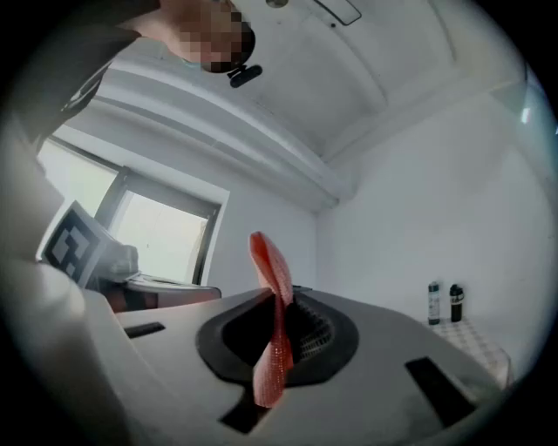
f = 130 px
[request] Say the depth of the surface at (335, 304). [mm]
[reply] 69
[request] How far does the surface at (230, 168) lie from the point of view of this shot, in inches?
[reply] 42.9
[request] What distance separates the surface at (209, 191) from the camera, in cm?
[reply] 103.8
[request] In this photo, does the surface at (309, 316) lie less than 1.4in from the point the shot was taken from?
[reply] No.
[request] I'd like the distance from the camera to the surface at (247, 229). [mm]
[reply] 1046
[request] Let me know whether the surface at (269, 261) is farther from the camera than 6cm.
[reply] Yes.
